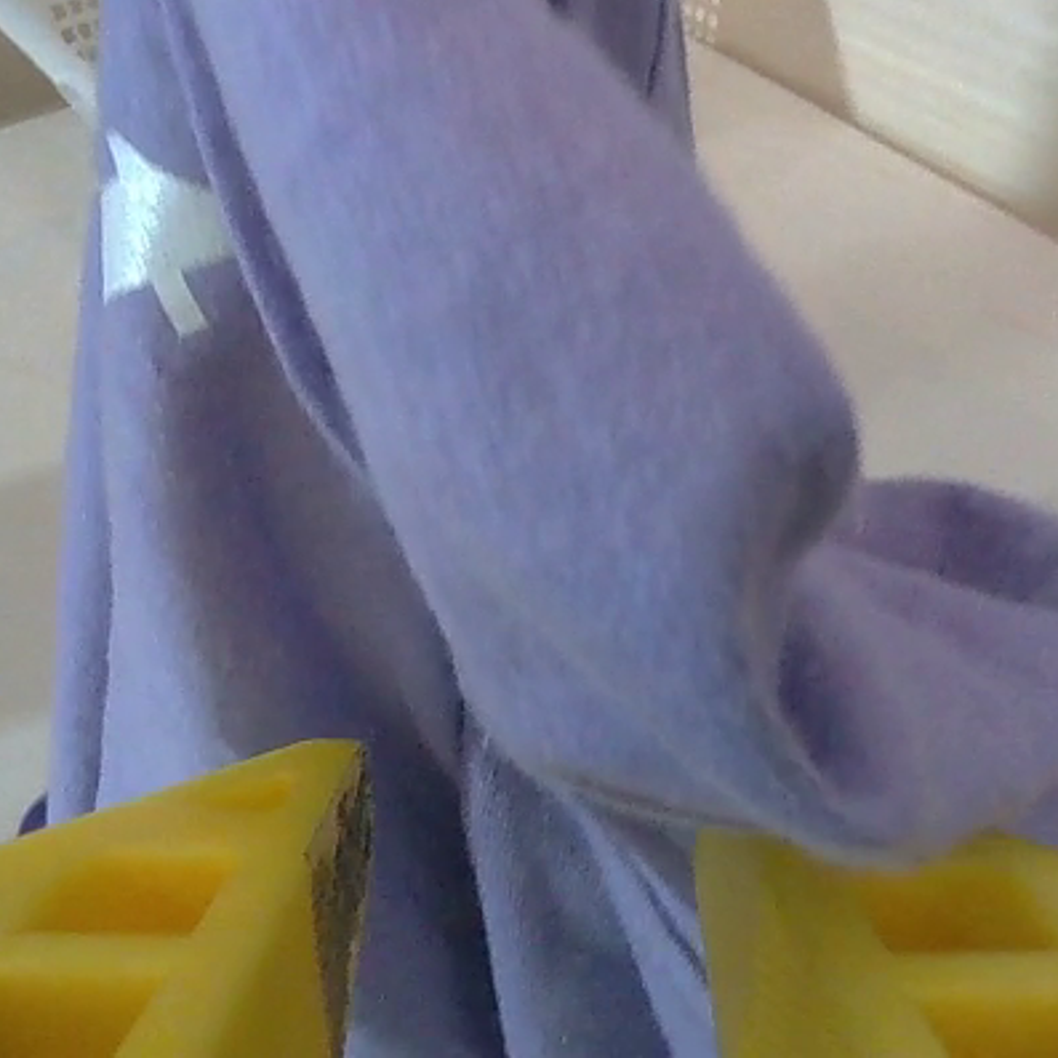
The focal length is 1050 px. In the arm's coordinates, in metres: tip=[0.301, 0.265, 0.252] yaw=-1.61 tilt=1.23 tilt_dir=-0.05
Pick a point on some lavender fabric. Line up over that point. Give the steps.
Lavender fabric: pixel (462, 446)
Spot straight below the gripper: (534, 792)
Offset right in the image: about -0.006 m
Offset up in the image: about 0.000 m
Image right, in the arm's axes = (cos(yaw), sin(yaw)) = (cos(-1.61), sin(-1.61)) = (-0.039, -0.999)
Image up, in the arm's axes = (-sin(yaw), cos(yaw)) = (0.999, -0.039)
Move = offset right * image right + offset up * image up = -0.006 * (-0.039, -0.999) + 0.000 * (0.999, -0.039) = (0.000, 0.006) m
Goal = tip + move = (0.301, 0.265) + (0.000, 0.006) = (0.301, 0.271) m
Length of the move = sqrt(0.000^2 + 0.006^2) = 0.006 m
Lined up before the move (within 0.02 m)? 0.006 < 0.02, so yes
